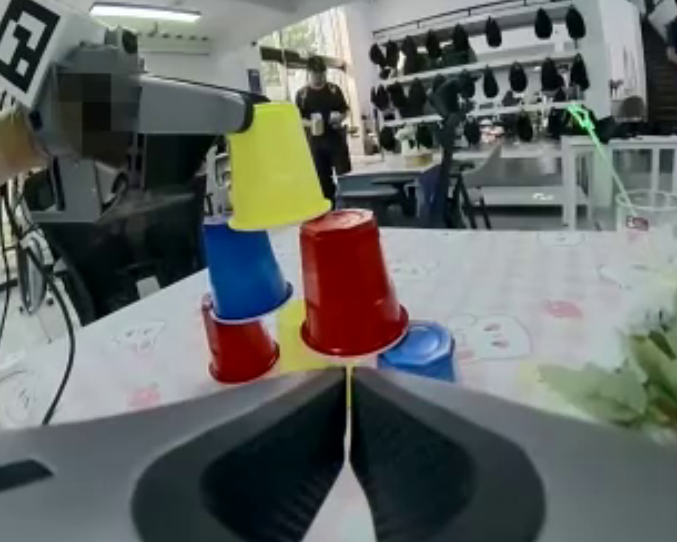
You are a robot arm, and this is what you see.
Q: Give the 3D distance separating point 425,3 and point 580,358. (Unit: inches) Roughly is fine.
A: Roughly 332 in in a straight line.
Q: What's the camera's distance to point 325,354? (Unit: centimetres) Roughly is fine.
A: Approximately 21 cm.
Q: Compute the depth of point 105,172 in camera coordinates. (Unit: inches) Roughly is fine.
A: I'd estimate 8 in.
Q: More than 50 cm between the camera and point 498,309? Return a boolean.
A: false
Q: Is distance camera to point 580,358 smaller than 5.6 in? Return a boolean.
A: false
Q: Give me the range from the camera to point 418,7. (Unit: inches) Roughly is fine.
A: Somewhere near 235 in.
